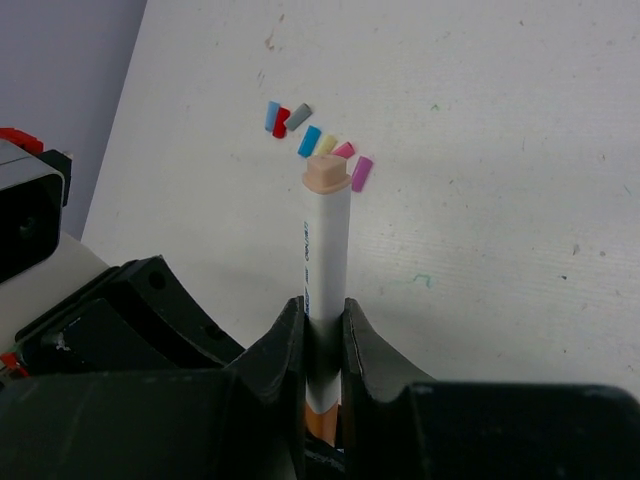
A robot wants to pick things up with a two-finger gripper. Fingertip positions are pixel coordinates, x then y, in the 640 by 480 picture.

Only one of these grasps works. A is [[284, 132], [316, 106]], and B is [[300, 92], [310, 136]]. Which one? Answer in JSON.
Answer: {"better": "A", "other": "blocked"}

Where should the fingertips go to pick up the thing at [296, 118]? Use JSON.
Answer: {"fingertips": [[277, 138], [323, 97]]}

